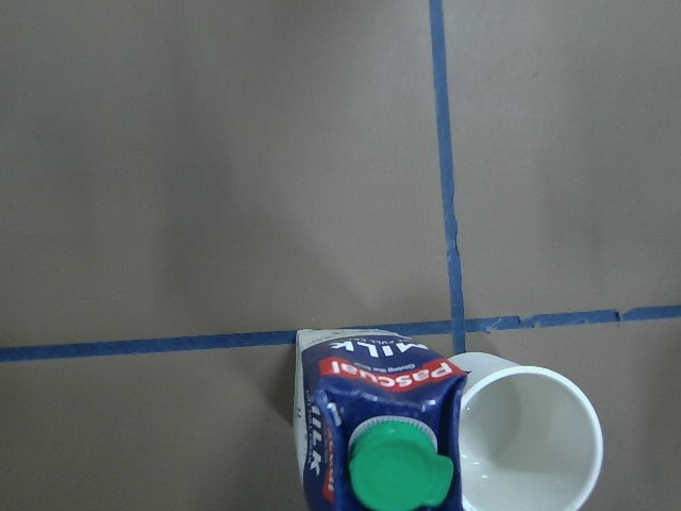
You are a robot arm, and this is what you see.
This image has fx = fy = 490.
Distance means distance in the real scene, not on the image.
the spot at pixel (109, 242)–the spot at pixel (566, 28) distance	38 centimeters
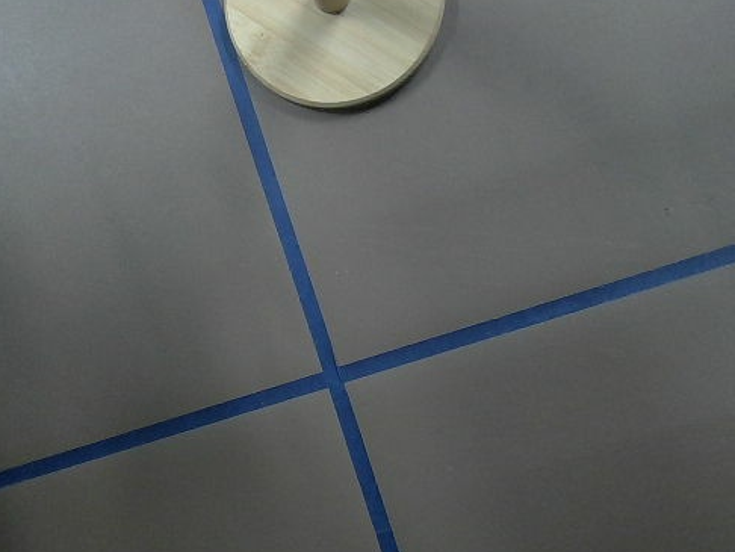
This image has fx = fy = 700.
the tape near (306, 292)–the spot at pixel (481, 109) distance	14 centimeters
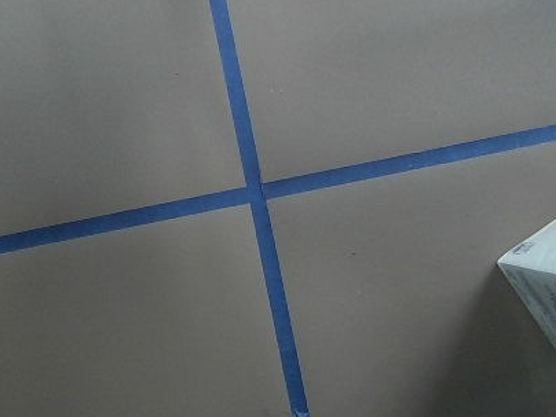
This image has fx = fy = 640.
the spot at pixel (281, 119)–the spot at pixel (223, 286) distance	10 centimeters
